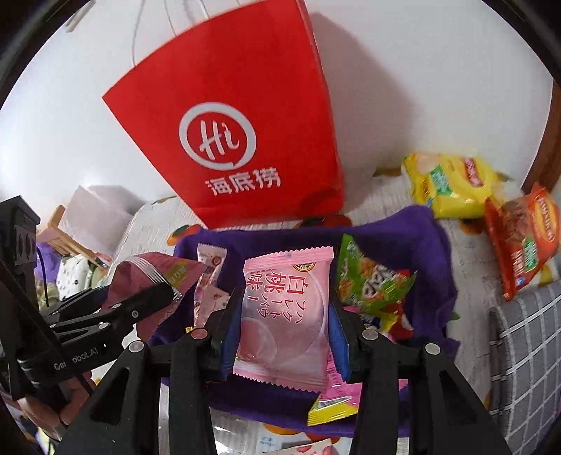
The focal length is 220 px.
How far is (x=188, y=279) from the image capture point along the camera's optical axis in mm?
157

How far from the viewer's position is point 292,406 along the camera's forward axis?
165 millimetres

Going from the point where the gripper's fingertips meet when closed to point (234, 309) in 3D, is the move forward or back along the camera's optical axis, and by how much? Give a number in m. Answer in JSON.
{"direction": "back", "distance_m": 0.039}

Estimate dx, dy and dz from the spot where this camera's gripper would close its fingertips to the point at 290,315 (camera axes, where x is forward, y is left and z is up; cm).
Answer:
(-3.4, -0.2, 0.1)

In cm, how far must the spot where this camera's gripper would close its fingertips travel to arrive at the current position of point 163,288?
9.0

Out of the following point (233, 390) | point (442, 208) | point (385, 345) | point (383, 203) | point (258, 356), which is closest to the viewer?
point (385, 345)

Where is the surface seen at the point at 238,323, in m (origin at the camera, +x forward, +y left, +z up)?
(0.092, 0.021, -0.039)

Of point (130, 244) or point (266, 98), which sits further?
point (130, 244)

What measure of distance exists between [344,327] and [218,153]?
0.676 ft

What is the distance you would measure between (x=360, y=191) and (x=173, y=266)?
0.27m

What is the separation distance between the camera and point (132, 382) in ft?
0.14

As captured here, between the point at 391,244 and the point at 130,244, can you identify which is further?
the point at 130,244

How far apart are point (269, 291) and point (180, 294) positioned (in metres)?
0.09

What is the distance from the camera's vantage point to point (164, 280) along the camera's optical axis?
5.64 inches

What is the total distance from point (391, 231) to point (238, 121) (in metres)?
0.20

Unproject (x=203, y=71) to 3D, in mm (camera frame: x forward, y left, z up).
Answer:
(133, 68, 141)

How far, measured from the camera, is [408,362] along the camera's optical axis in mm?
60

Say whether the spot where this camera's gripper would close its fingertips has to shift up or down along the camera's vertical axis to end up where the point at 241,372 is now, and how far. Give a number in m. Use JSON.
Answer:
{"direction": "down", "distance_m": 0.027}

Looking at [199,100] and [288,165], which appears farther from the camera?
[288,165]

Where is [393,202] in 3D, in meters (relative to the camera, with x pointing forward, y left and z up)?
(0.283, -0.159, 0.052)

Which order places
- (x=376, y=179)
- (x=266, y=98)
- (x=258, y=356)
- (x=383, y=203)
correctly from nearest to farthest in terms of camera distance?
(x=258, y=356)
(x=266, y=98)
(x=383, y=203)
(x=376, y=179)

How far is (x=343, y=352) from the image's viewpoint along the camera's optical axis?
69 millimetres

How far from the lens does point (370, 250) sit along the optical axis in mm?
232

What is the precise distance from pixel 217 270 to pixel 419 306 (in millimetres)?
238

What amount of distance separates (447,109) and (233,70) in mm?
300

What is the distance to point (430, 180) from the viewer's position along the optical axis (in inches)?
8.70

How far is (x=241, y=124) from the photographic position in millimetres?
180
